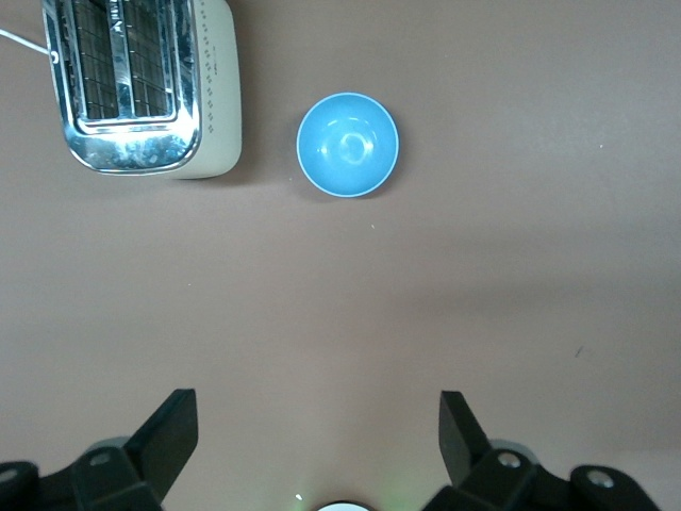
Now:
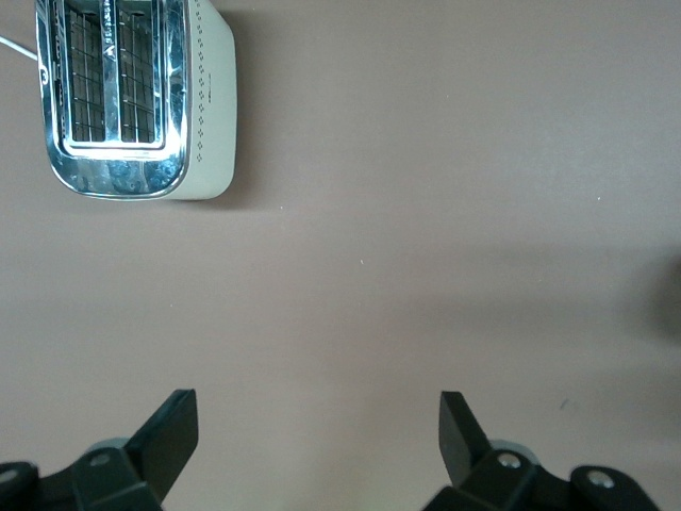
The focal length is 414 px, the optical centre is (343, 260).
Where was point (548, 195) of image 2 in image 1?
[551, 146]
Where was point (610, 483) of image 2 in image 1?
on the gripper
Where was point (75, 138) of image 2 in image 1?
[89, 117]
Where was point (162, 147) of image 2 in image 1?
[175, 119]
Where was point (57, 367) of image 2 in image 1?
[84, 353]
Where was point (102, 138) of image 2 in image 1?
[116, 115]
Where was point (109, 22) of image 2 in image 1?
[113, 0]
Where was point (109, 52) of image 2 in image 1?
[116, 28]
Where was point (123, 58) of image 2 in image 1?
[130, 34]
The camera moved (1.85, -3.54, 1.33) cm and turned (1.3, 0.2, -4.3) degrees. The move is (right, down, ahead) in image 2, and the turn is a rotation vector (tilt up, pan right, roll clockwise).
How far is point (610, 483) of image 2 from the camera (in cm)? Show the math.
Match in image 1: it moves with the camera, so can't triangulate
Estimated depth ~ 9.5 cm
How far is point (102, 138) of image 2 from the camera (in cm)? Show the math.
Match in image 1: (116, 115)
Lens distortion: small
Corrected for the turn = (116, 115) rotated by (-1.3, -0.2, 4.3) degrees = (127, 109)
Parallax in y = 109 - 138 = -29 px
Pixels from centre = 109 - 260 = -151 px
Depth = (focal length * move down - pixels from centre * move ahead) / parallax = (414 * (-3.54) - (-151) * 1.33) / (-29) = (-1465.56 - (-200.83)) / (-29) = -1264.73 / (-29) = 43.6 cm
